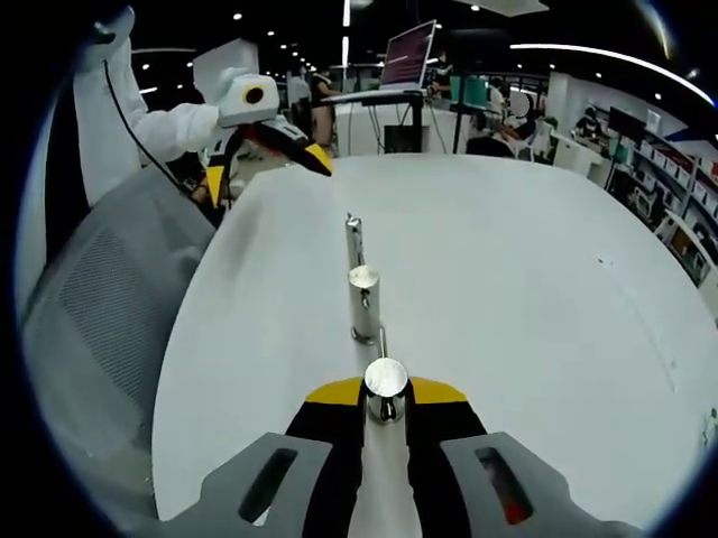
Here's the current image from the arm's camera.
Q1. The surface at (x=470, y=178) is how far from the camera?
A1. Estimated at 0.442 meters.

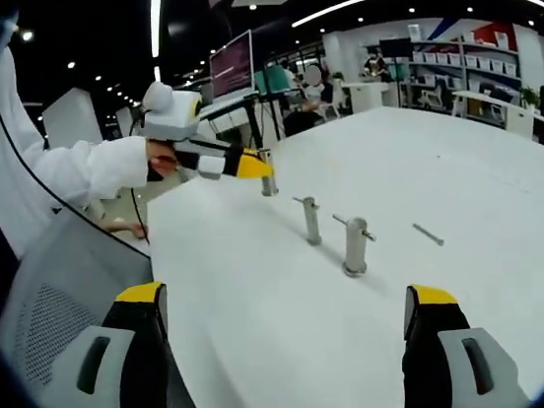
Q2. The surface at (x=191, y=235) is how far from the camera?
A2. Estimated at 0.336 meters.

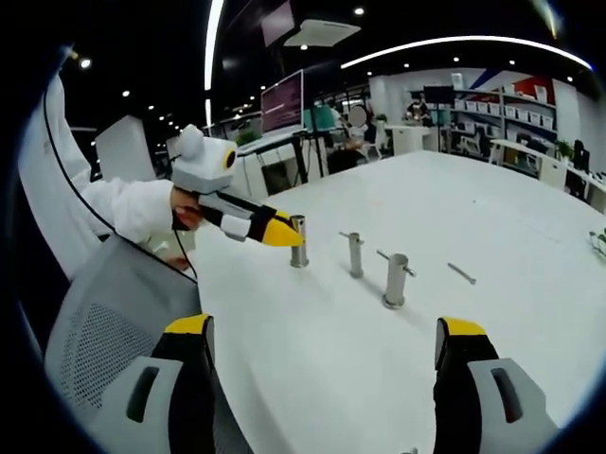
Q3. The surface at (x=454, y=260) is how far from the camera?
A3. Estimated at 0.243 meters.

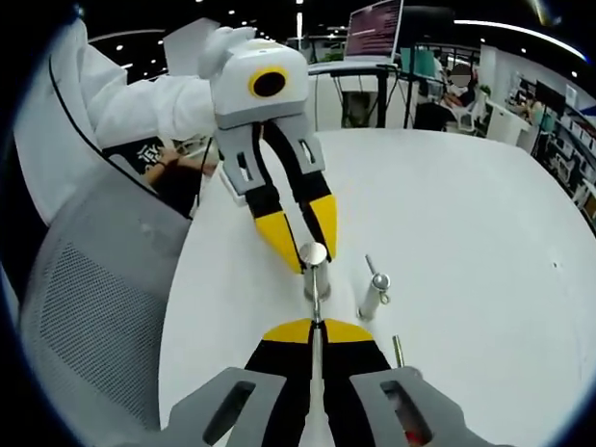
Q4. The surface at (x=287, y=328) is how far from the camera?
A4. Estimated at 0.093 meters.

